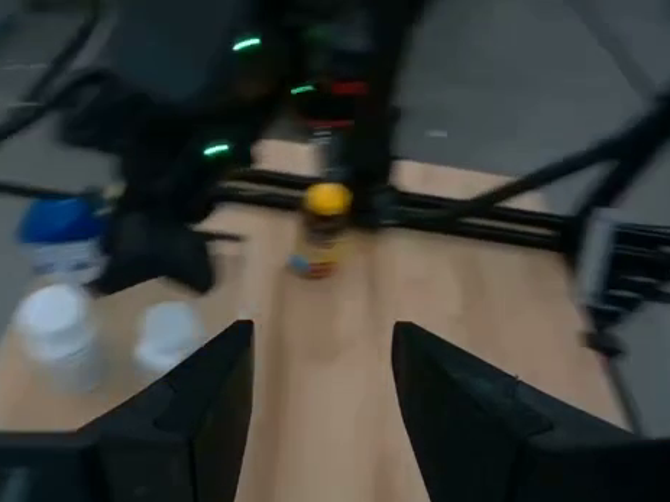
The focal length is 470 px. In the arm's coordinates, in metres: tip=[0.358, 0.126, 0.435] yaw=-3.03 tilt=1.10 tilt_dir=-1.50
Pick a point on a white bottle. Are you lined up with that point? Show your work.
White bottle: pixel (51, 316)
Spot straight below the gripper: below the picture
Error right in the picture ≈ -0.167 m
Error up in the picture ≈ 0.141 m
Picture right, in the arm's axes = (cos(yaw), sin(yaw)) = (cos(-3.03), sin(-3.03)) = (-0.994, -0.111)
Picture up, in the arm's axes = (-sin(yaw), cos(yaw)) = (0.111, -0.994)
Move = error right × picture right + error up × picture up = -0.167 × (-0.994, -0.111) + 0.141 × (0.111, -0.994) = (0.182, -0.122) m
Goal = tip + move = (0.358, 0.126) + (0.182, -0.122) = (0.540, 0.004) m
Distance to move = √(0.182² + (-0.122)²) = 0.219 m
Lined up (within 0.02 m)? 0.219 ≥ 0.02, so no
